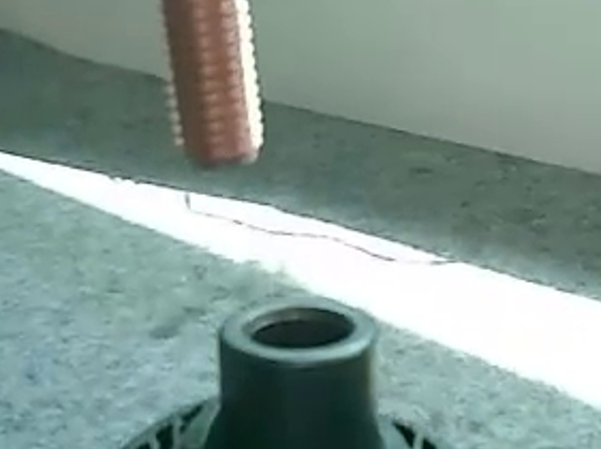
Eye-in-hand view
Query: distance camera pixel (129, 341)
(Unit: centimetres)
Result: 39 centimetres
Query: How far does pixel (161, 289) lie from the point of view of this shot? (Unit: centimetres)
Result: 43 centimetres
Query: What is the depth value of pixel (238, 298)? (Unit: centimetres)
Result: 41 centimetres
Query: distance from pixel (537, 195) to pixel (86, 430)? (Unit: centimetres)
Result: 26 centimetres
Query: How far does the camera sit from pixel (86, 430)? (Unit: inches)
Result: 14 inches
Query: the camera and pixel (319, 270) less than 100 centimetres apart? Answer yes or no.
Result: Yes
